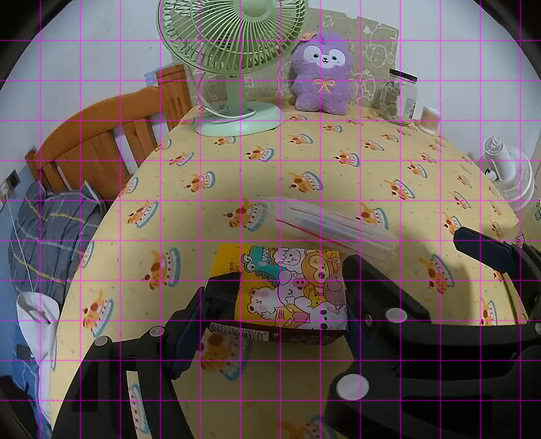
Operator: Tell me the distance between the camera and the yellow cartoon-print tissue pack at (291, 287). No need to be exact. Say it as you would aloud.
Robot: one hundred three millimetres
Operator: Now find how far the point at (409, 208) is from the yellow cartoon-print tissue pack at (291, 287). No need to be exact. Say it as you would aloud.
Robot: one hundred seventy-seven millimetres
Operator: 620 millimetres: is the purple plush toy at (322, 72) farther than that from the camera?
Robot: no
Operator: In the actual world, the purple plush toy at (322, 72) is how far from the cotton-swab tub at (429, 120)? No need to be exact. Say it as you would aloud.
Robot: three hundred ten millimetres
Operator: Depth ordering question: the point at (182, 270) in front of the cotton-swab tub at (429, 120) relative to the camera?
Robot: yes
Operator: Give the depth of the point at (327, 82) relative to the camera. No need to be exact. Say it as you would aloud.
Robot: three hundred forty millimetres
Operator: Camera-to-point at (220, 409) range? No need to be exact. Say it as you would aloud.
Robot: eighty-eight millimetres
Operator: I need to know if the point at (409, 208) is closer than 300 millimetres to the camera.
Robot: yes
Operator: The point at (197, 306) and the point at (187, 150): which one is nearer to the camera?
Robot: the point at (197, 306)
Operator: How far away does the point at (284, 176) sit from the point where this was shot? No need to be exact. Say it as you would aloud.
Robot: two hundred twenty-seven millimetres
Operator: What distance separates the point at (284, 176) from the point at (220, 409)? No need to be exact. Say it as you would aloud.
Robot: two hundred twenty-two millimetres
